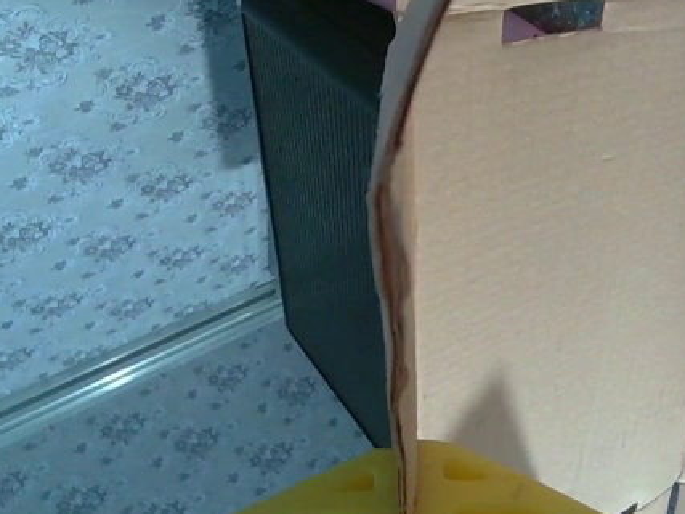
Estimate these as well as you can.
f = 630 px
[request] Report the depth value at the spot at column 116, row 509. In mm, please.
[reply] 700 millimetres
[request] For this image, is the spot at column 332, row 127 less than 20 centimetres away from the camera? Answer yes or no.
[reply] No
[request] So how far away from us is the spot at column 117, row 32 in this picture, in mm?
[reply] 466 millimetres
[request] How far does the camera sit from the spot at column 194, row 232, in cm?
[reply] 68 centimetres
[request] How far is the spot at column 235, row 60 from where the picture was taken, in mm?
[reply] 534 millimetres
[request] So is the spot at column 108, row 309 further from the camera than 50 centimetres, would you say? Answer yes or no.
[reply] Yes
